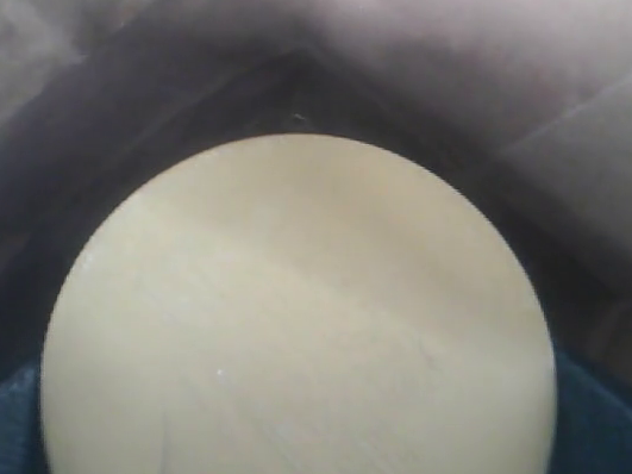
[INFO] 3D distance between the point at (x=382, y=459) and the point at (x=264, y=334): 0.7 inches.
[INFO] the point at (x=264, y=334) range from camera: 2.7 inches.
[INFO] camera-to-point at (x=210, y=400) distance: 2.6 inches.
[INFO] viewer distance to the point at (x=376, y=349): 2.8 inches.
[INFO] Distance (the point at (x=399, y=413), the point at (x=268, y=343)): 0.7 inches.
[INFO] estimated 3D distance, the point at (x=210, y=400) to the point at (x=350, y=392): 0.6 inches.
